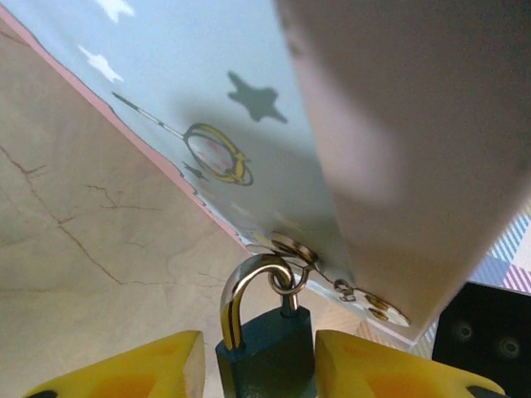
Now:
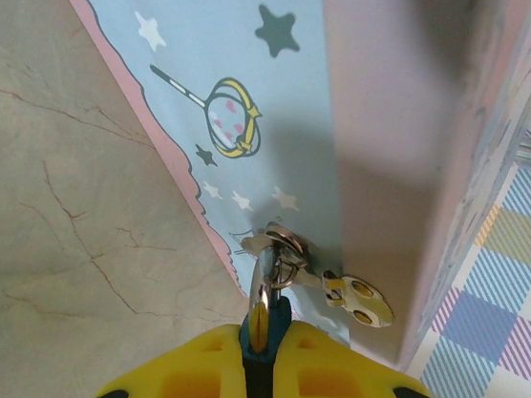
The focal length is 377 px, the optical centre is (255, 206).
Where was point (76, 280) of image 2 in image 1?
[42, 249]
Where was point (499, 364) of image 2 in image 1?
hidden
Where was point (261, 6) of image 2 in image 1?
moved
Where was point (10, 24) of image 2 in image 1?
out of view
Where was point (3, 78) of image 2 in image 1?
out of view
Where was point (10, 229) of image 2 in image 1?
out of view
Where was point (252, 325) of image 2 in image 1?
moved
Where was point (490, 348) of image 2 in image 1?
hidden
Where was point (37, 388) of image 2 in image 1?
[9, 375]
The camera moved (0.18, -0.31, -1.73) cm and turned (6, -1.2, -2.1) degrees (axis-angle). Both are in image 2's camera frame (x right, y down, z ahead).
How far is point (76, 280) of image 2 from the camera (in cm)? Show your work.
Same point in image 1: (42, 249)
Lens distortion: small
With the camera's turn undone = (42, 249) rotated by (-6, 1.2, 2.1) degrees = (47, 281)
Shift in x = 47 - 76 = -29 px
Pixels from centre = 47 - 255 = -208 px
Depth = (focal length * move right - pixels from centre * move ahead) / shift = (377 * 0.18 - (-208) * (-1.73)) / (-29) = (67.86 - 359.84) / (-29) = -291.98 / (-29) = 10.1 cm
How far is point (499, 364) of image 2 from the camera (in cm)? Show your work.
Same point in image 1: hidden, so can't triangulate
Depth by eye ≈ 59.0 cm
